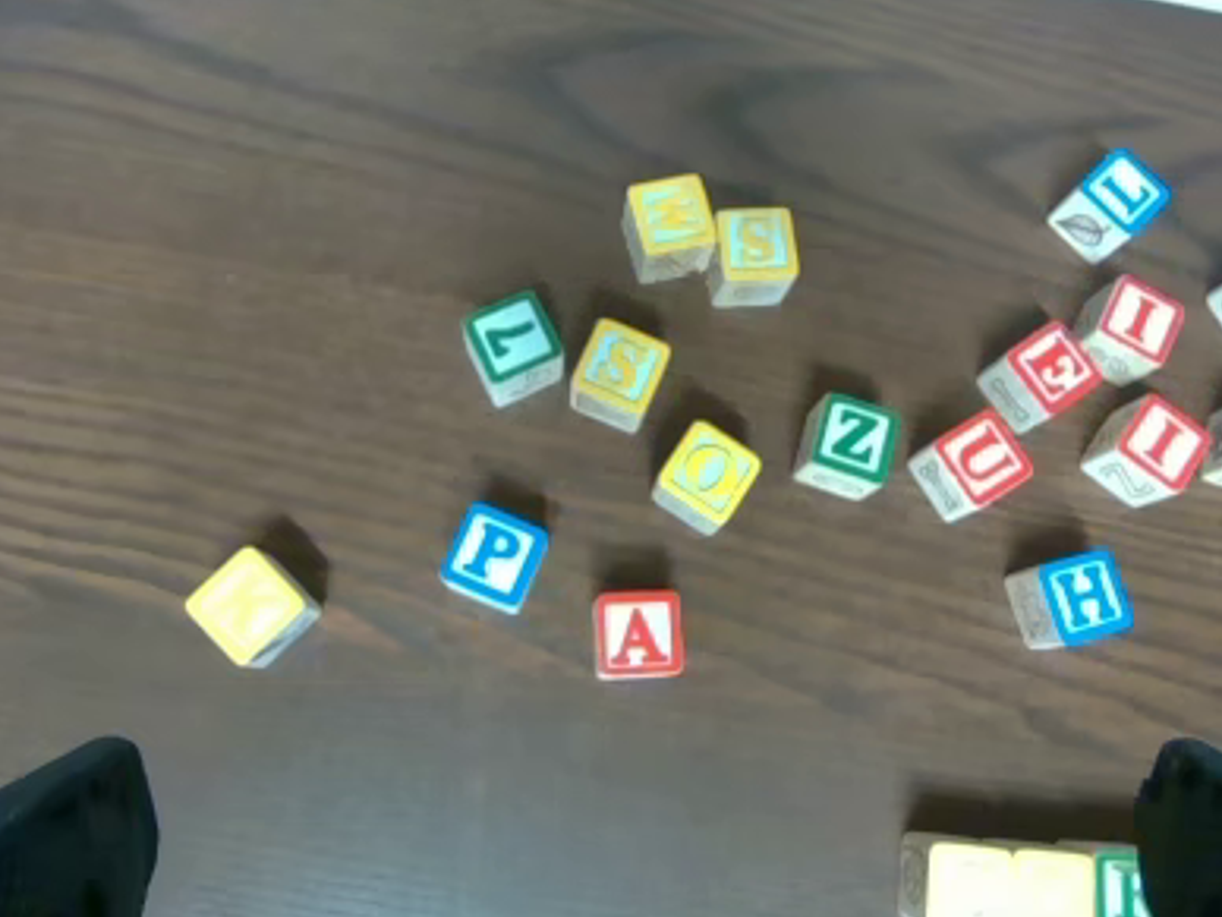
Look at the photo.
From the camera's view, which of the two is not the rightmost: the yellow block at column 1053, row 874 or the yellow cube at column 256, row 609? the yellow cube
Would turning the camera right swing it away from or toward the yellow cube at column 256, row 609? away from
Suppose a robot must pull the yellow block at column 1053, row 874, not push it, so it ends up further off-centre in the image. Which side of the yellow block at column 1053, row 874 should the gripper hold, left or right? right
